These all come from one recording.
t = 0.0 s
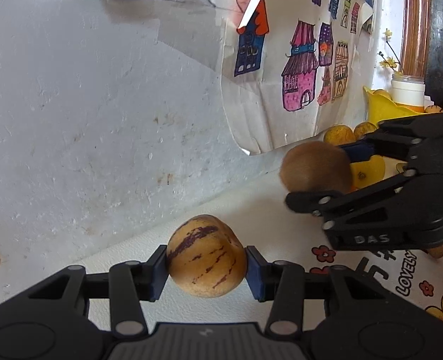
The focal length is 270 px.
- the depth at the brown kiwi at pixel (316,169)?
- I'd say 19.8 cm.
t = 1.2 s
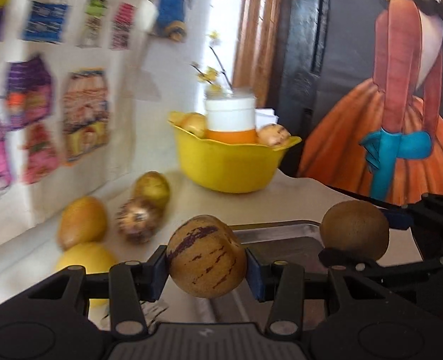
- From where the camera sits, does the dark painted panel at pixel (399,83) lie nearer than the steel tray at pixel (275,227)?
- No.
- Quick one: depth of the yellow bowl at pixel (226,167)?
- 37.7 cm, roughly.
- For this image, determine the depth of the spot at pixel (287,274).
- Approximately 9.0 cm.
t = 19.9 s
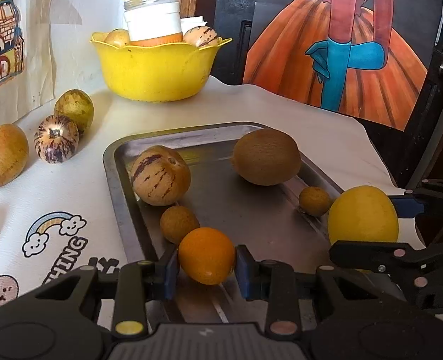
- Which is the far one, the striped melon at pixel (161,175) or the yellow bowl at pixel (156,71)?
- Looks like the yellow bowl.
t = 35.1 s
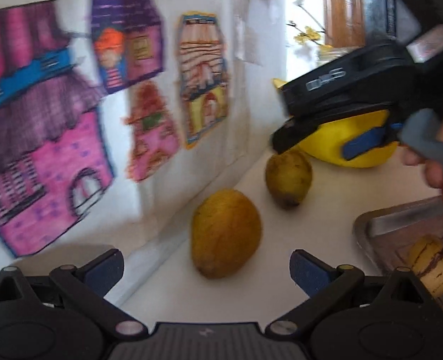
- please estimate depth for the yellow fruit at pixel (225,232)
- Close to 17.5 cm.
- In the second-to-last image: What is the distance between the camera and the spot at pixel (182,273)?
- Roughly 16.7 cm.
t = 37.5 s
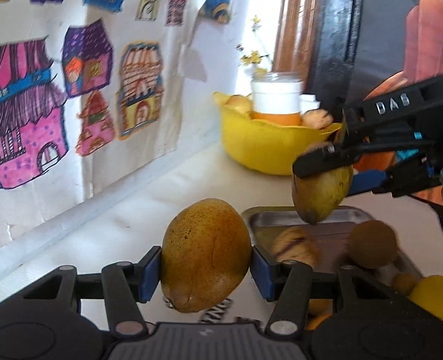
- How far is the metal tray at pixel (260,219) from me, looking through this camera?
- The camera is 30.4 cm from the metal tray at pixel (260,219).
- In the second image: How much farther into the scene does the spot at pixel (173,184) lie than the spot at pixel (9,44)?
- Roughly 28.2 cm farther from the camera.
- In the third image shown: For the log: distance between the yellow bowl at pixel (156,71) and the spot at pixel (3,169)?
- Approximately 22.4 cm.
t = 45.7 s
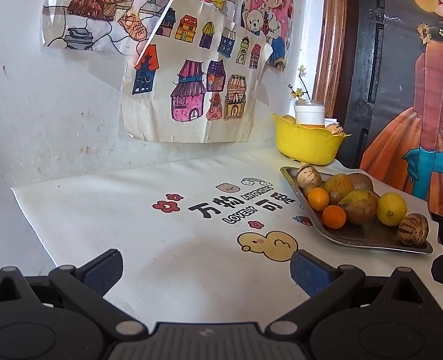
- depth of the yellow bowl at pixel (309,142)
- About 61.3 cm.
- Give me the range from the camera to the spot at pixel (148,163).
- Roughly 43.6 cm from the viewpoint.
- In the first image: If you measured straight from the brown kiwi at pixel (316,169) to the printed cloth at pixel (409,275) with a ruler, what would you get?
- About 13.5 cm.
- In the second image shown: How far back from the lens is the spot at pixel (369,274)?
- 14.9 cm or so.
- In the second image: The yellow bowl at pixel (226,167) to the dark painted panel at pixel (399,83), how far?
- Approximately 60.4 cm.
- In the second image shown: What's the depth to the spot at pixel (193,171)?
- It's about 40.8 cm away.
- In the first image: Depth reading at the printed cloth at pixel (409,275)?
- Close to 18.1 cm.
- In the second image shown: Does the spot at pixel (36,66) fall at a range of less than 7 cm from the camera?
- No.
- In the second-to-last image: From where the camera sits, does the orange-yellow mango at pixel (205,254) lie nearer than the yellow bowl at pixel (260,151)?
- Yes.
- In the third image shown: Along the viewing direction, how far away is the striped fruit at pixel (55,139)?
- Maybe 21.7 cm.
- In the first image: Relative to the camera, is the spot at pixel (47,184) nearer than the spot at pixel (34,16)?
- No.
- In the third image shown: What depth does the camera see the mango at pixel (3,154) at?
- 18.1 cm from the camera.
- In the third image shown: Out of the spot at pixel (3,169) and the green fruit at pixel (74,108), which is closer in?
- That's the spot at pixel (3,169).
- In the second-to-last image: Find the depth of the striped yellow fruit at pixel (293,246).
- It's roughly 21.8 cm from the lens.
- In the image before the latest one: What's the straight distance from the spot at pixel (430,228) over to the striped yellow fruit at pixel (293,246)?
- About 34.3 cm apart.
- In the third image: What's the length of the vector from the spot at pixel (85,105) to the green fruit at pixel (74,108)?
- roughly 1.5 cm
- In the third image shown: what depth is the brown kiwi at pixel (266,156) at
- Roughly 23.2 cm from the viewpoint.
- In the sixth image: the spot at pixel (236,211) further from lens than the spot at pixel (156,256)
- Yes.
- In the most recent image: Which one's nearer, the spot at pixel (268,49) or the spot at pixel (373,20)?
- The spot at pixel (268,49) is closer to the camera.
